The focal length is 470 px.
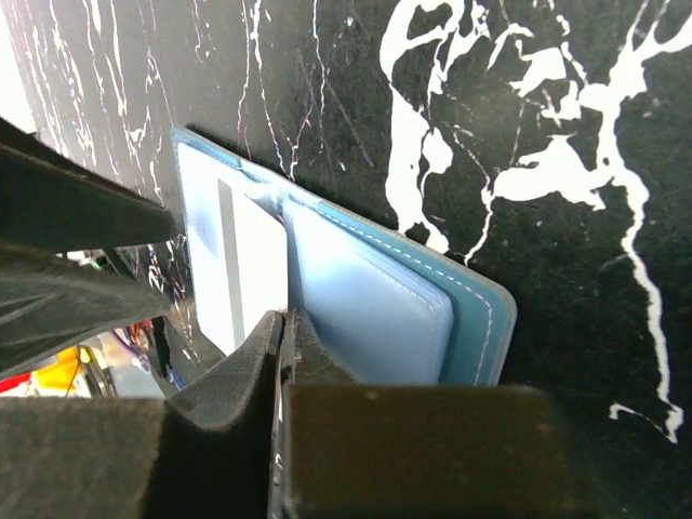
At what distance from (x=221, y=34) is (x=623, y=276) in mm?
131

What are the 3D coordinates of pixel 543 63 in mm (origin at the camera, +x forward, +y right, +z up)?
(76, 31, 31)

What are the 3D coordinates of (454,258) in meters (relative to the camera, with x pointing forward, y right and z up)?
(0.103, 0.023, 0.000)

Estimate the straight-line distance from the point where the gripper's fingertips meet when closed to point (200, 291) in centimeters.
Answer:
8.9

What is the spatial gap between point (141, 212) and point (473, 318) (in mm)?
136

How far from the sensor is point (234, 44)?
0.467 feet

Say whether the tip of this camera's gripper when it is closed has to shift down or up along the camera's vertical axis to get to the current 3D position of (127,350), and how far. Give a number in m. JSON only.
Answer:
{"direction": "down", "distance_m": 0.082}

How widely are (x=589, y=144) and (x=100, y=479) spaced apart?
3.05 inches

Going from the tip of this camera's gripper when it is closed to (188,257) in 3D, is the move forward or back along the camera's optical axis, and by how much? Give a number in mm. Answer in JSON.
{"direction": "forward", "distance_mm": 73}

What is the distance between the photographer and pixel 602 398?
87 millimetres

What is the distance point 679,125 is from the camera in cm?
6.6

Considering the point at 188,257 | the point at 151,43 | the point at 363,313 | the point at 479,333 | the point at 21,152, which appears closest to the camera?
the point at 479,333

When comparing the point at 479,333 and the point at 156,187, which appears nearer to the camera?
the point at 479,333

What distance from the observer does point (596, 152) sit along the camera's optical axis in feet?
0.246

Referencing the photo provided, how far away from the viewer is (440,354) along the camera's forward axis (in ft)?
0.353

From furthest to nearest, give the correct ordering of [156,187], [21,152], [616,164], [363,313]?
[156,187]
[21,152]
[363,313]
[616,164]

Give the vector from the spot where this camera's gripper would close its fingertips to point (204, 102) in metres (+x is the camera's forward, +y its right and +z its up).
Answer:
(0.022, -0.032, 0.077)

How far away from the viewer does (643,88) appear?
2.66 inches

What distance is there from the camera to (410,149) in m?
0.103

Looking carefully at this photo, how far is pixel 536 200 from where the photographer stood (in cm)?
8.5

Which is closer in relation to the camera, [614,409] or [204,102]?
[614,409]

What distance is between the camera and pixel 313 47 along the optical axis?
0.379 ft

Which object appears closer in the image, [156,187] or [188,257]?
[188,257]

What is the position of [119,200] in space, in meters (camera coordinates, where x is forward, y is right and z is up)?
(0.172, -0.087, 0.023)

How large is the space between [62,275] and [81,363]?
75.6 cm

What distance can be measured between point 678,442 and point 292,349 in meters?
0.071
